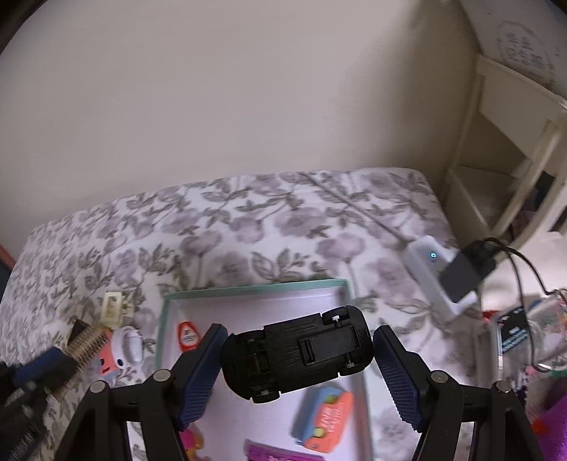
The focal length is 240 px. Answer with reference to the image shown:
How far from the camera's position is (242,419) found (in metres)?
0.196

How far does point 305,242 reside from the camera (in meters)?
0.341

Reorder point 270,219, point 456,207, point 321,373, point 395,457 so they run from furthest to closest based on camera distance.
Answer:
1. point 456,207
2. point 270,219
3. point 395,457
4. point 321,373

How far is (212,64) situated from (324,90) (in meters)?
0.196

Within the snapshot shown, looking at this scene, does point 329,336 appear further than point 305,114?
No

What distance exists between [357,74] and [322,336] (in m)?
0.411

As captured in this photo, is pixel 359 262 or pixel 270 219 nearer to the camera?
pixel 359 262

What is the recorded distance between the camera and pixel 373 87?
1.156ft

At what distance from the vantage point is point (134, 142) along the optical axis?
1.369 feet

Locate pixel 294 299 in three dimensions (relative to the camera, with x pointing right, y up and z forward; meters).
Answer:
(0.014, -0.083, 0.284)

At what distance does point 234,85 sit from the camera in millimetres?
360

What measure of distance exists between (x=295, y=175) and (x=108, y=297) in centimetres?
38.3

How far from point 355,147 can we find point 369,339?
411mm

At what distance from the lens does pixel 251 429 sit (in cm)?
18.7

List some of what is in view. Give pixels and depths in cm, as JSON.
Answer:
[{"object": "orange case", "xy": [325, 418], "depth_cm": 17.4}, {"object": "black toy car", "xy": [298, 357], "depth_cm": 9.7}, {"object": "teal-rimmed tray", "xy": [254, 290], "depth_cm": 27.6}]

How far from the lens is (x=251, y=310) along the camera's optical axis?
0.280 meters

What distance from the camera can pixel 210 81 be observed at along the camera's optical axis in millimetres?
352

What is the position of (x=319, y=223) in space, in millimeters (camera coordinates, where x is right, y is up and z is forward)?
(53, 11, 361)
